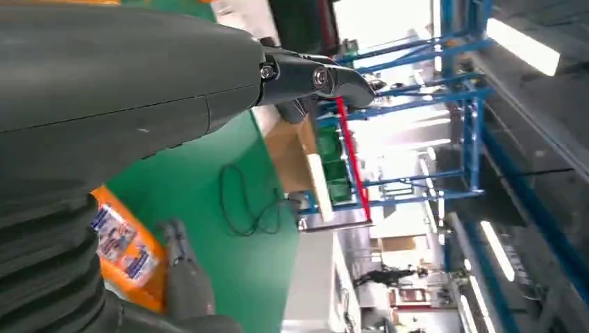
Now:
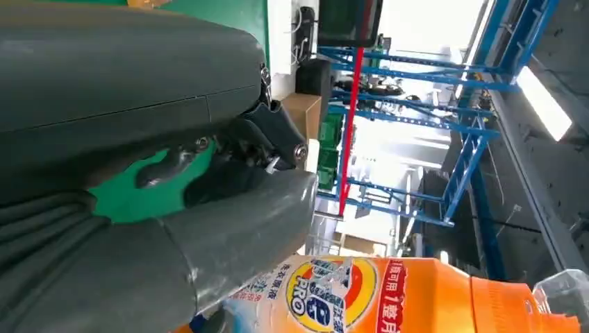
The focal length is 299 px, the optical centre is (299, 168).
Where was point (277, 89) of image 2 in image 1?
[264, 121]
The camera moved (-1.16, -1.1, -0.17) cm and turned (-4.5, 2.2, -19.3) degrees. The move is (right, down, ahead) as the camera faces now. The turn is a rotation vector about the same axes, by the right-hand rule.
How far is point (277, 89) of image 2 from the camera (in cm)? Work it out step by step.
Match in image 1: (264, 121)
Lens distortion: small
With the camera's turn undone = (264, 121) rotated by (4.5, -2.2, 19.3) degrees = (274, 86)
Shift in x = 274 - 277 = -3 px, too small to triangulate
Depth by eye ≈ 99.1 cm
